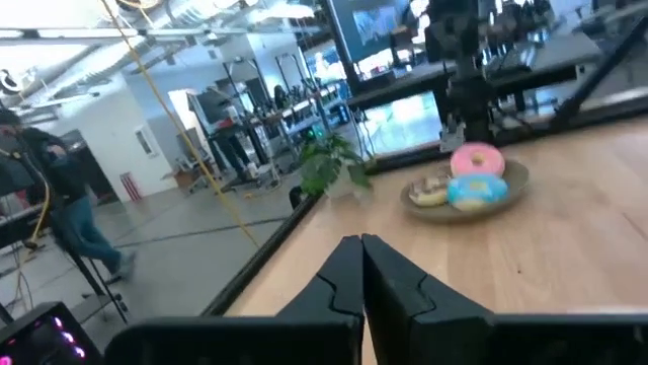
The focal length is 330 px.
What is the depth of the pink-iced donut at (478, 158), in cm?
50.1
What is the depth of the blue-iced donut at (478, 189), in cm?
44.9
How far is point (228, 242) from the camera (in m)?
2.883
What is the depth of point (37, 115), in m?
4.548
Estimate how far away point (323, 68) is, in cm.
466.9
